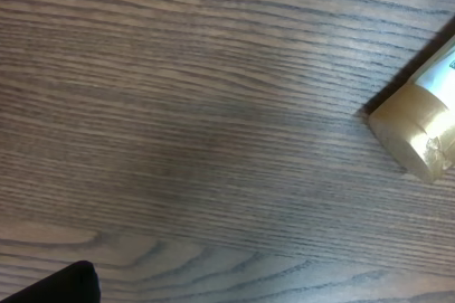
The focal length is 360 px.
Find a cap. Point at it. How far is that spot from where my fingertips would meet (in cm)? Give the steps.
Where the fingertips would meet: pixel (278, 282), depth ≈ 9.5 cm
Cap: pixel (423, 135), depth ≈ 17.1 cm
Ahead = object depth - fingertip depth = 17.1 - 9.5 = 7.6 cm
Right of the fingertips ≈ 6.7 cm
Down from the fingertips ≈ -4.2 cm
Total distance = sqrt(ahead^2 + right^2 + down^2) = sqrt(7.6^2 + 6.7^2 + (-4.2)^2) = 11.0 cm
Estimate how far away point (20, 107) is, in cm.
22.1
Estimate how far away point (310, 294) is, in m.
0.236
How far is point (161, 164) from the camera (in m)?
0.224
